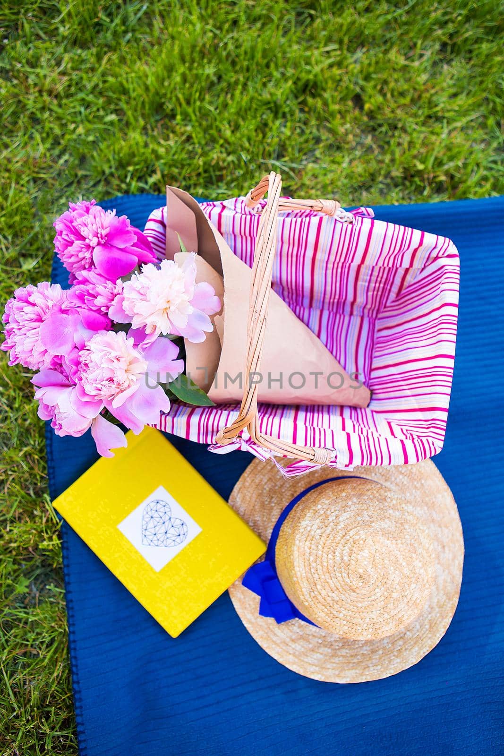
Would you mind estimating how wide the hat crown is? Give it in centimeters.
Answer: 17.7 centimeters
Which one is closer up, the book cover or the kraft paper wrapping?
Answer: the kraft paper wrapping
Q: distance between the hat crown @ 356,559 and the kraft paper wrapping @ 228,338? Give it in centimeters.
Answer: 29.0 centimeters
Does the book cover surpass 30 centimeters in width? Write 1 for yes and 0 for no.
Answer: 0
